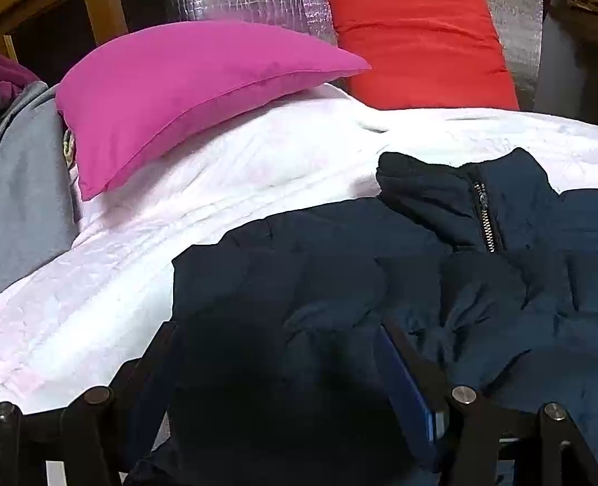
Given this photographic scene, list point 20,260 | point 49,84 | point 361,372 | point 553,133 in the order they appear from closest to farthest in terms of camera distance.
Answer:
point 361,372 < point 20,260 < point 553,133 < point 49,84

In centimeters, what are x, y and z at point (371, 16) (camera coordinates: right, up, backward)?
(16.7, 49.3, -62.1)

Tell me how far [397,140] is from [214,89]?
0.267 meters

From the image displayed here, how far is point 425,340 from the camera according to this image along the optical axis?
0.164 meters

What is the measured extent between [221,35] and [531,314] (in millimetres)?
426

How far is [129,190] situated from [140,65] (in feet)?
0.555

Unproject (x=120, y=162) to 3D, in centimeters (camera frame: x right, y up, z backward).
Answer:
(-18.2, 8.2, -31.0)

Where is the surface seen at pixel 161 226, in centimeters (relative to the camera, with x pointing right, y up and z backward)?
(-16.3, 2.0, -38.3)

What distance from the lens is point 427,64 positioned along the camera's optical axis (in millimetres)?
600

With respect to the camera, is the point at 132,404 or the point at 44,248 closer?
the point at 132,404

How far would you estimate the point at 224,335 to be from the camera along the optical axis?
0.190 meters

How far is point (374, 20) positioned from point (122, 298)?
2.355ft

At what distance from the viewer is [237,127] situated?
1.398 feet

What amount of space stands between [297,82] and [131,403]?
0.407m

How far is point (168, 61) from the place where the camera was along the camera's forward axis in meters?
0.336

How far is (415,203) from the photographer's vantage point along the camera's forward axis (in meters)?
0.270

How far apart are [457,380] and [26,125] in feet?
2.006

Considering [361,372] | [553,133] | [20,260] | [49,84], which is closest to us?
[361,372]

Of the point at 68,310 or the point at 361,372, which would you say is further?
the point at 68,310

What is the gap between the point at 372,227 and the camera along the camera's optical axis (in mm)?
275

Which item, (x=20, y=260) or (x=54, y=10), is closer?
(x=20, y=260)

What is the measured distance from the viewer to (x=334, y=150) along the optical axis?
0.440m

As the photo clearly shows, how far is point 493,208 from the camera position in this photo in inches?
9.63
